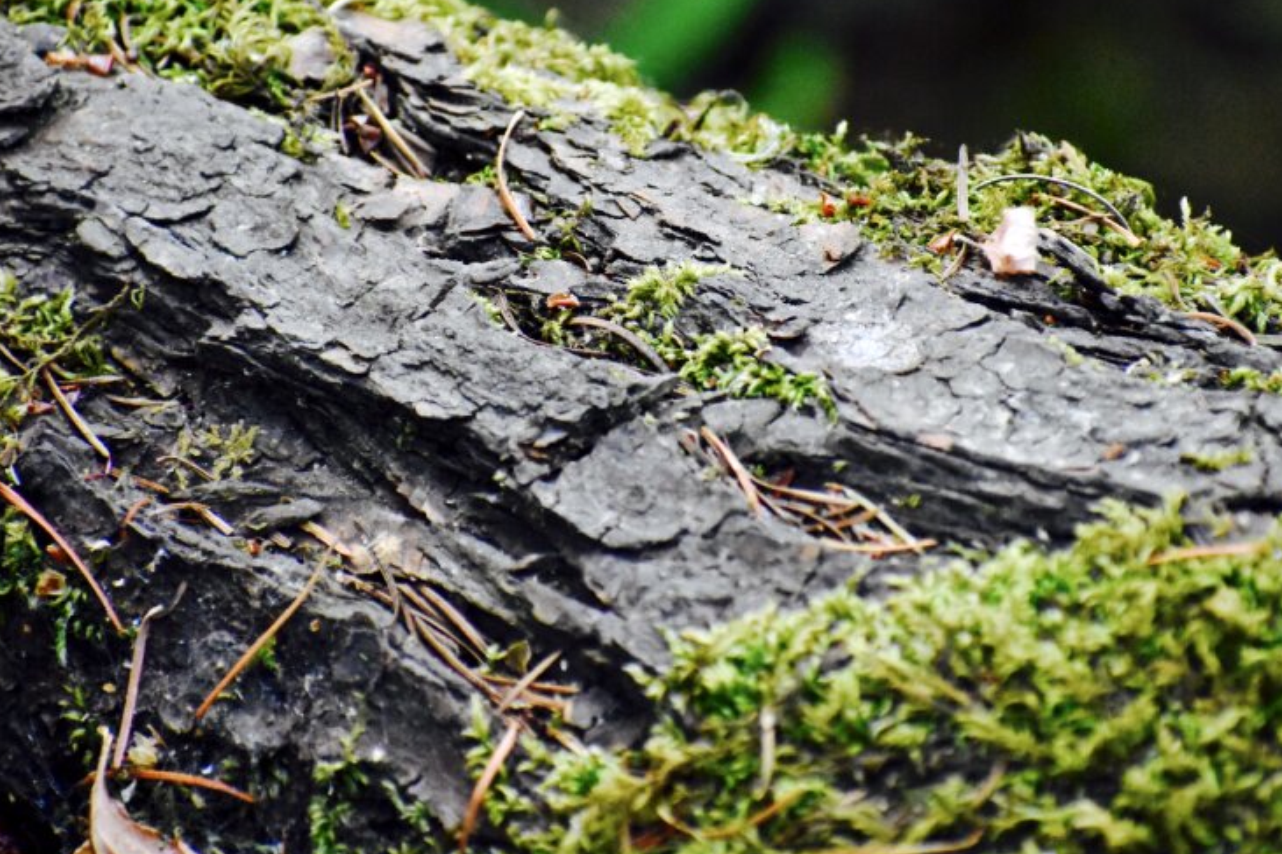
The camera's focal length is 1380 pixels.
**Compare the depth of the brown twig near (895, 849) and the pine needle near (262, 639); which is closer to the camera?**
The brown twig.

